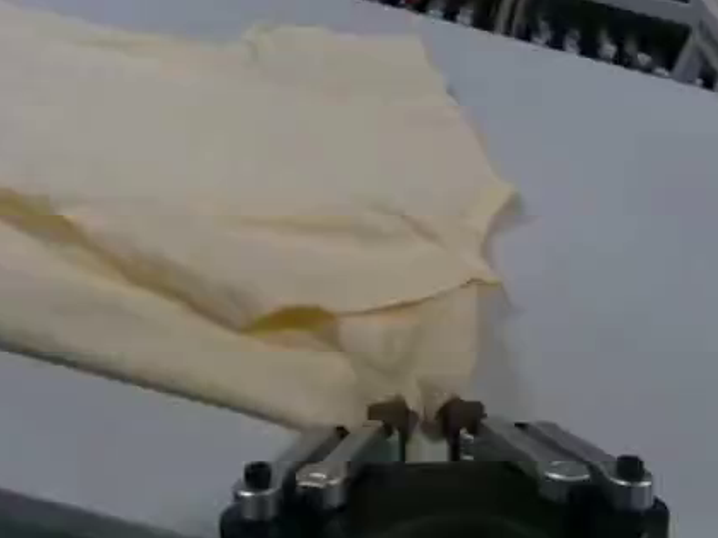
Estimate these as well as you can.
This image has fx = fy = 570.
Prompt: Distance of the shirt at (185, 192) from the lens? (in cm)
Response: 33.2 cm.

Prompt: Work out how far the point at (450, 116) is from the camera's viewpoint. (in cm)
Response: 45.5 cm.

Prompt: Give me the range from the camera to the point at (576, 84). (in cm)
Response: 56.2 cm.

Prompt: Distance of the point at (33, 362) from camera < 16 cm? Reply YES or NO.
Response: NO.

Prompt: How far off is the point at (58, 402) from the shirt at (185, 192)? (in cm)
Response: 14.0 cm.

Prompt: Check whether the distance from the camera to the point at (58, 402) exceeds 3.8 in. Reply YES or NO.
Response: YES.

